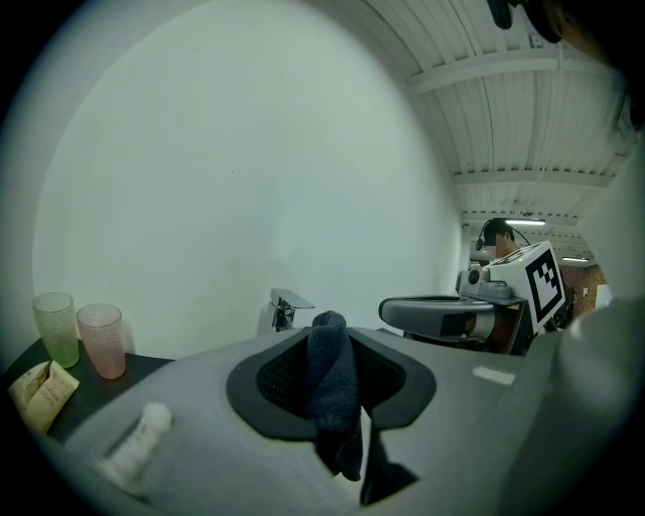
distance between the surface at (194, 245) and the surface at (190, 323) (cm)	14.3
depth order the surface at (194, 245) vs the surface at (336, 211) - farther	surface at (336, 211)
distance from the surface at (282, 296) to the surface at (336, 211) (cm)	28.0
which farther the surface at (376, 367) or the surface at (190, 323)	surface at (190, 323)
farthest of the surface at (372, 288) and the surface at (282, 296)	surface at (372, 288)
the surface at (263, 174) camera distance (cm)	28.1
the surface at (372, 288) ↔ the surface at (263, 174) distance (cm)	50.1
